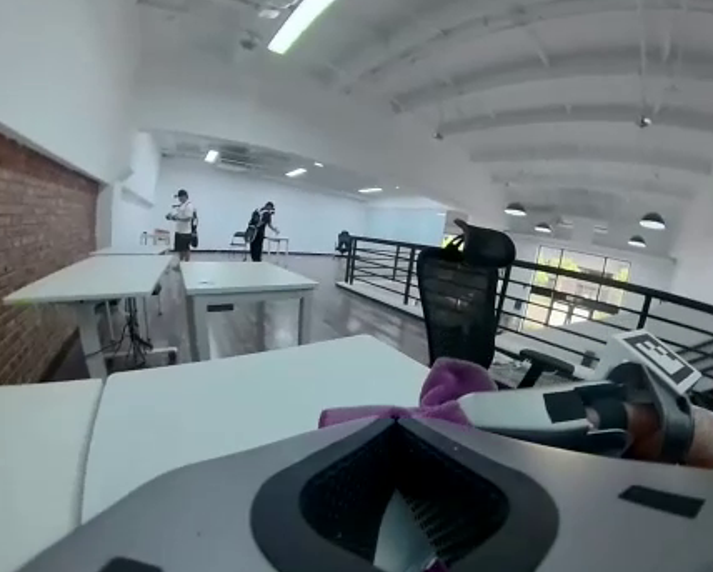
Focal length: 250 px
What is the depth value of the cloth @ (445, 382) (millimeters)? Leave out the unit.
144

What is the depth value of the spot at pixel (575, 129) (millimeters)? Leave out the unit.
3092

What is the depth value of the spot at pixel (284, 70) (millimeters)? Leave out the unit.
3019

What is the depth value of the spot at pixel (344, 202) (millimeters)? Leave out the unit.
5789

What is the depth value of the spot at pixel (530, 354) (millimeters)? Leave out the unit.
929

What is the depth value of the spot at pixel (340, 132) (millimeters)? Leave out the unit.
3789

